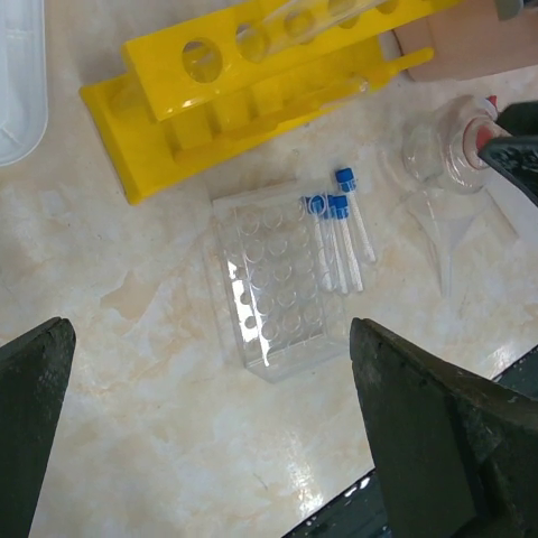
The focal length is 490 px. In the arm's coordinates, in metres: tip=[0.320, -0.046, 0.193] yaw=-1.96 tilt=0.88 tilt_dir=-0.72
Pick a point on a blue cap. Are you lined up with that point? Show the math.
Blue cap: at (345, 174)
Going straight down, the gripper lands at: (107, 283)
Error right in the picture ≈ 0.187 m
Error up in the picture ≈ 0.082 m
Picture right, in the arm's axes = (cos(yaw), sin(yaw)) = (cos(-1.96), sin(-1.96)) = (-0.379, -0.925)
Picture up, in the arm's axes = (-sin(yaw), cos(yaw)) = (0.925, -0.379)
Move = error right × picture right + error up × picture up = 0.187 × (-0.379, -0.925) + 0.082 × (0.925, -0.379) = (0.005, -0.204) m
New position = tip + move = (0.320, -0.046) + (0.005, -0.204) = (0.325, -0.250) m
Distance to move = √(0.005² + (-0.204)²) = 0.204 m
Lined up (within 0.02 m)? 0.204 ≥ 0.02, so no
